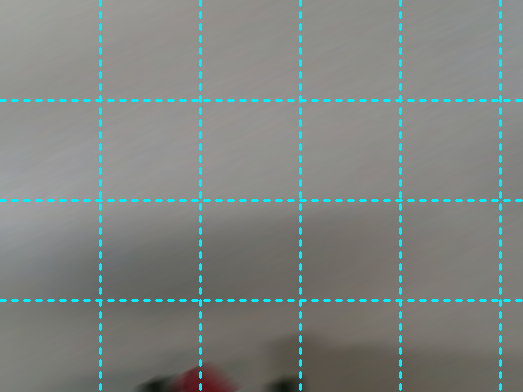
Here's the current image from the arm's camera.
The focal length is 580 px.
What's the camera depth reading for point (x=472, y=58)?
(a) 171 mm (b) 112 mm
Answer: a
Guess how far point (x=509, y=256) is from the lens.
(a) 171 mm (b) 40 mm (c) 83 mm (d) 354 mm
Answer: a
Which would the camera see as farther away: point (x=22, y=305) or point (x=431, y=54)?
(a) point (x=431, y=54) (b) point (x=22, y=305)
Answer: b
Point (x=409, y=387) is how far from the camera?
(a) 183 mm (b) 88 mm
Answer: a
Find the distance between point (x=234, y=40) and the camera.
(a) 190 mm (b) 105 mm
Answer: a
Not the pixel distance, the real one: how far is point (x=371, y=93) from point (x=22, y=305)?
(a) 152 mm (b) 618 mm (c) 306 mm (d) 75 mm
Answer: a
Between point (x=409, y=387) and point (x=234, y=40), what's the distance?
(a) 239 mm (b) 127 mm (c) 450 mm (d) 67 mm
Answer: b
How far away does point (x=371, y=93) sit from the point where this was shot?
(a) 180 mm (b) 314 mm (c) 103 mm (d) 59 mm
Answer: a
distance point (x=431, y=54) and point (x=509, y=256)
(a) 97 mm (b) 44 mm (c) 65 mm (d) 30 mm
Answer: c
